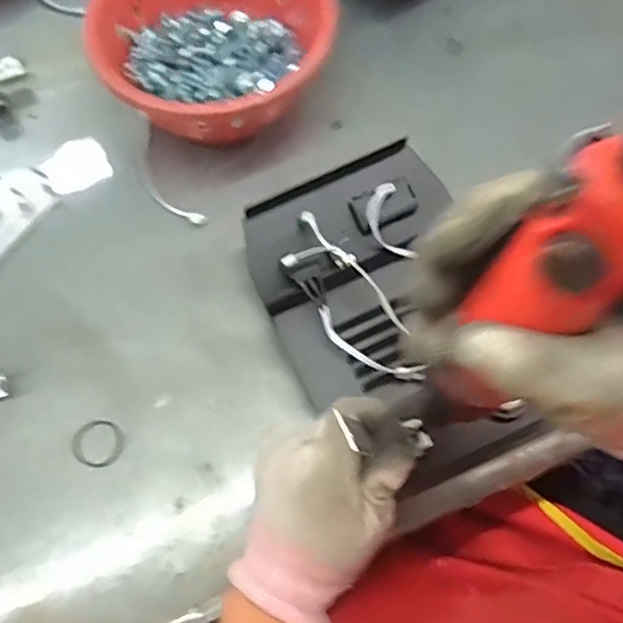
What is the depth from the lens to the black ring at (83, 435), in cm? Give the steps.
Edges: (71, 444), (124, 444)
Actual span across the line of sight ≈ 3.5 cm
Span in the image = 124 − 71 = 53 px
Focal length ≈ 610 px
Depth = focal length × actual span / span in the image = 610 × 3.5 / 53 = 40.3 cm
